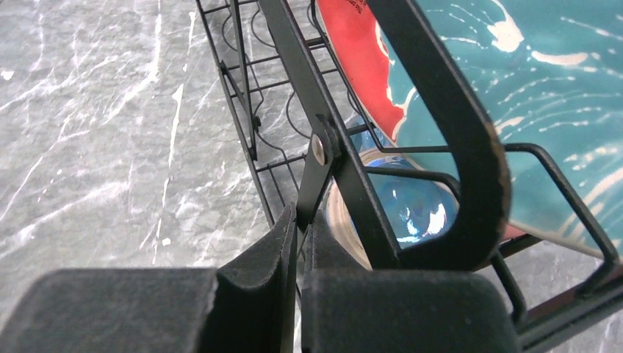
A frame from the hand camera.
Input: what depth is point (23, 87) at
No need to be exact.
Output: 33 cm
Input: Point (19, 269) vs point (533, 279), which is nearer the lens?
Output: point (19, 269)
Input: Next: depth of point (209, 110) minus depth of point (192, 245). No need to be exact.
Output: 6 cm
